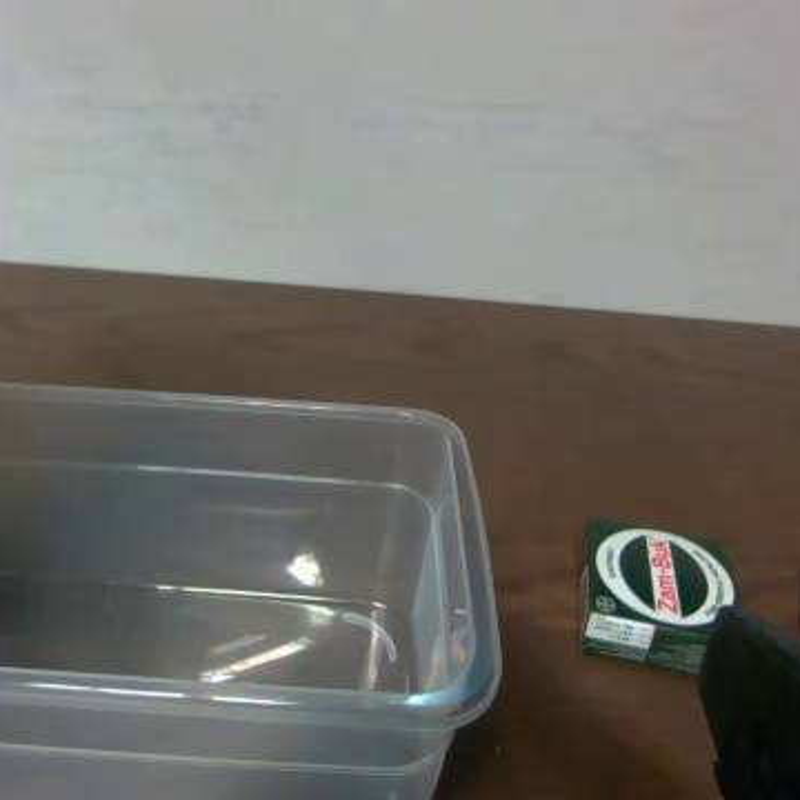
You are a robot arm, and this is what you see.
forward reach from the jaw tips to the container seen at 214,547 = 7 inches.
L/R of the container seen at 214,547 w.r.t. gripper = Left.
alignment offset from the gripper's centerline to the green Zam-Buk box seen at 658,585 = 5 inches to the right and 5 inches down.
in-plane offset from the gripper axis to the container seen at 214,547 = 2 inches to the left and 4 inches down.
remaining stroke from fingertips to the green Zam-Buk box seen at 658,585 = 7 inches.
